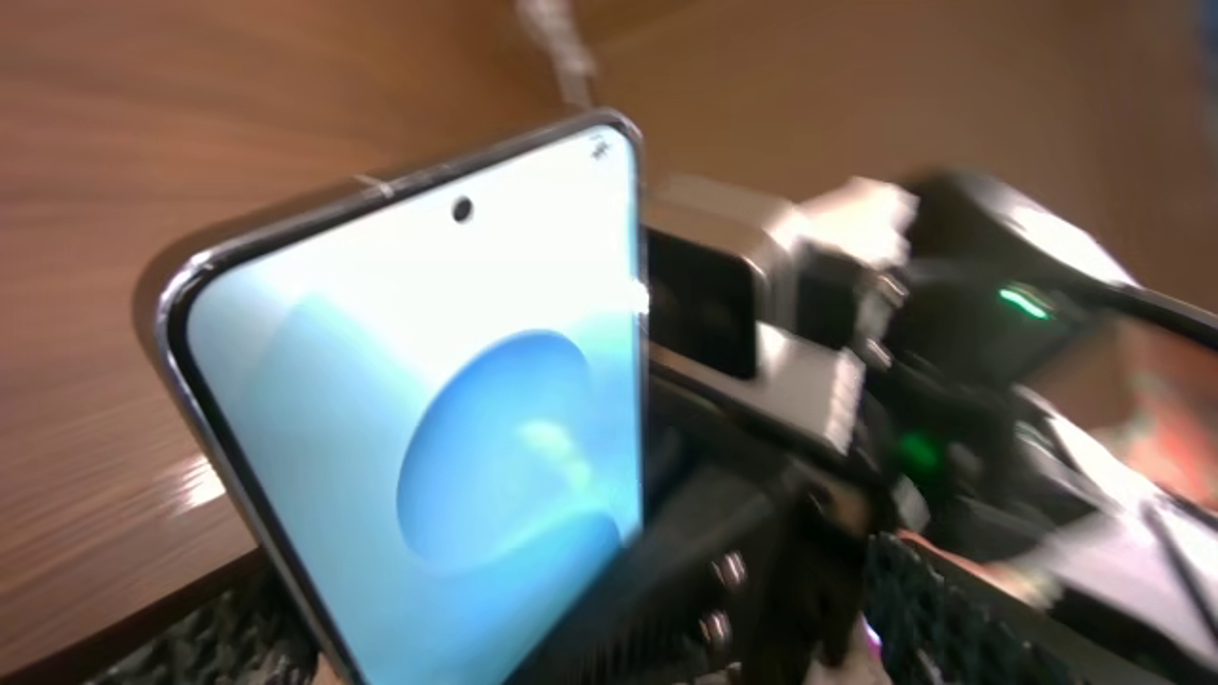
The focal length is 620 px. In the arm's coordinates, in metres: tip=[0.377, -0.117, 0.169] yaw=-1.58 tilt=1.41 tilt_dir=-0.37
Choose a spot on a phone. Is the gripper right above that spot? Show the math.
Phone: at (400, 335)
Spot straight below the gripper: (483, 582)
Offset right in the image ≈ -0.044 m
Offset up in the image ≈ 0.014 m
Image right, in the arm's axes = (cos(yaw), sin(yaw)) = (cos(-1.58), sin(-1.58)) = (-0.009, -1.000)
Image up, in the arm's axes = (-sin(yaw), cos(yaw)) = (1.000, -0.009)
Move = offset right * image right + offset up * image up = -0.044 * (-0.009, -1.000) + 0.014 * (1.000, -0.009) = (0.014, 0.044) m
New position = tip + move = (0.377, -0.117) + (0.014, 0.044) = (0.391, -0.073) m
Distance to move = sqrt(0.014^2 + 0.044^2) = 0.046 m
Lined up (within 0.02 m)? 0.046 >= 0.02, so no
